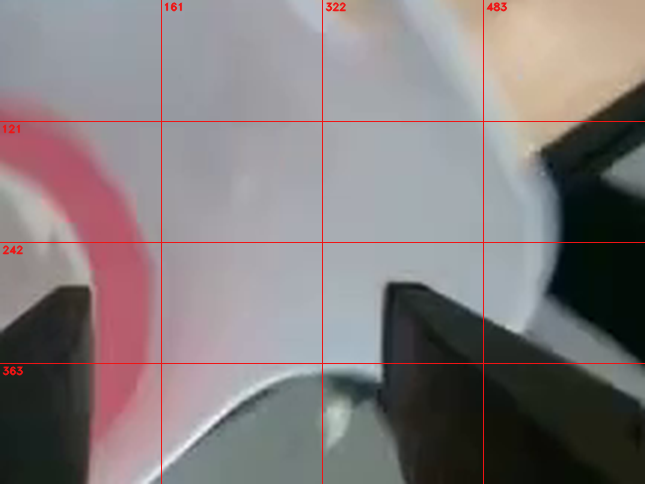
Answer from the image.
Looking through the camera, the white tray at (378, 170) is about 22.5 centimetres away.
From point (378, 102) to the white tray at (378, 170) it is 1.7 centimetres.
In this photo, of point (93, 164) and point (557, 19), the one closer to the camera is point (93, 164).
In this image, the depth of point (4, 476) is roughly 6.5 centimetres.
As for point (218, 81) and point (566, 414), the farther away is point (218, 81).
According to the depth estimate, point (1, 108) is 16.6 centimetres from the camera.
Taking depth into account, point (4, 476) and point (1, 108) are 11.5 centimetres apart.
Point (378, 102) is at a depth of 21.5 centimetres.
